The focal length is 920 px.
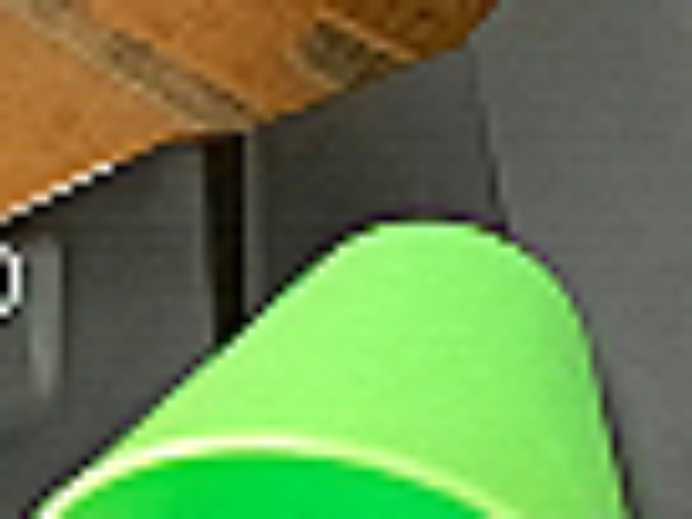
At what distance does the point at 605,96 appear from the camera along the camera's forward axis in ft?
1.446

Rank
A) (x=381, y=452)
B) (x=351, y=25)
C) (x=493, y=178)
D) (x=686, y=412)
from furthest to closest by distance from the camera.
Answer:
(x=351, y=25) → (x=493, y=178) → (x=686, y=412) → (x=381, y=452)

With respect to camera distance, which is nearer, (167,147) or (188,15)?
(167,147)

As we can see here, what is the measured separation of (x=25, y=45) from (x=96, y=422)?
64.1 centimetres

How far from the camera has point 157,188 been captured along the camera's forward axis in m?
0.599

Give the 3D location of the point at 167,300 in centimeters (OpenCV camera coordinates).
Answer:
(-10.5, 2.4, 57.4)

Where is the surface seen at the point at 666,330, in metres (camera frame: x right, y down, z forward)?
(0.147, 0.033, 0.408)

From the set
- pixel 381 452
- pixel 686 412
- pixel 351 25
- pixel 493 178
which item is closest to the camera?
pixel 381 452

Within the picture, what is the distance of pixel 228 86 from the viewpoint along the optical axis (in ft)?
3.034

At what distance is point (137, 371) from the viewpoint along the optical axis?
22.50 inches

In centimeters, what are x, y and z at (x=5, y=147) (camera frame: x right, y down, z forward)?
(-37.4, -12.6, 107.9)

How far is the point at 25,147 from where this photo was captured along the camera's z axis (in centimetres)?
106.2

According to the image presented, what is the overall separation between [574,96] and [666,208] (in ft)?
0.250

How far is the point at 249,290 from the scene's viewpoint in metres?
0.587

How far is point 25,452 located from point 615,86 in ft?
1.375

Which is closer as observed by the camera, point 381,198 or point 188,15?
point 381,198

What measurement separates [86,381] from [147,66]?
48.2 centimetres

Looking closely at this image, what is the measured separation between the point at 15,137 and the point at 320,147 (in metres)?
0.603

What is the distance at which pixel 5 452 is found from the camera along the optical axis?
0.610 m

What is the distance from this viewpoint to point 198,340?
1.818 ft

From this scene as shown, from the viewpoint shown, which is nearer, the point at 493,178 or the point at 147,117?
the point at 493,178

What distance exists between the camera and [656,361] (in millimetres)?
407

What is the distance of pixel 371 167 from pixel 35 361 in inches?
9.73
